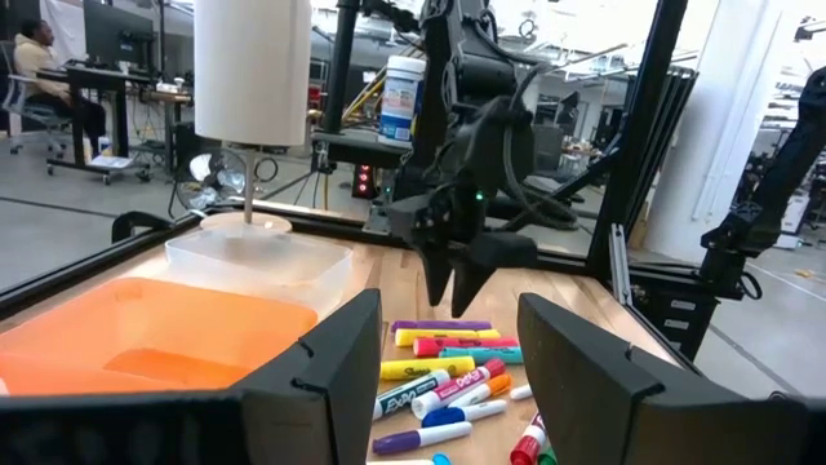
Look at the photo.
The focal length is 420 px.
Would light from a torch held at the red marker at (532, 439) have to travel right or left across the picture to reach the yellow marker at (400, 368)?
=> left
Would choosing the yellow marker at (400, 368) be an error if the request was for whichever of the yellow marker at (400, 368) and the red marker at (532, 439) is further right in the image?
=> yes
